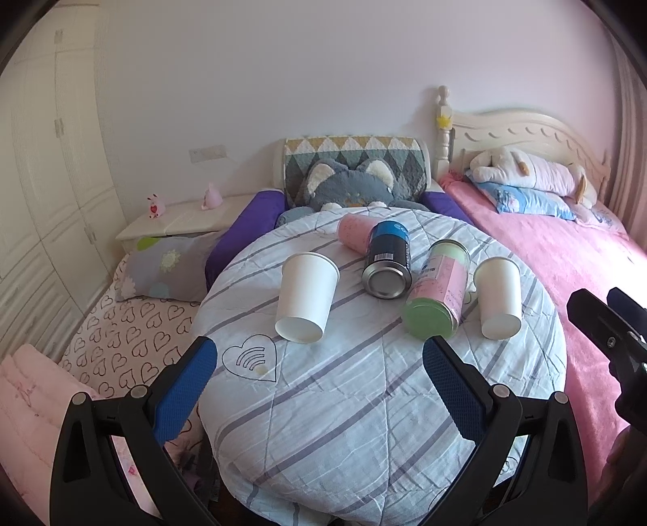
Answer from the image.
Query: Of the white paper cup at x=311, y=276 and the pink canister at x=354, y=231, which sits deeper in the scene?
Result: pink canister
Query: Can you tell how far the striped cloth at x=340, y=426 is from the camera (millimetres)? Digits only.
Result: 190
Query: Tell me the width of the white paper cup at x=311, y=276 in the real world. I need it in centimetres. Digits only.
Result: 5.8
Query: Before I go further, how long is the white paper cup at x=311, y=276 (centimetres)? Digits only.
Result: 10.4
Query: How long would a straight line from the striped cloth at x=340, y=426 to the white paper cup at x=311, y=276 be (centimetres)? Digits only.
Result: 16.1
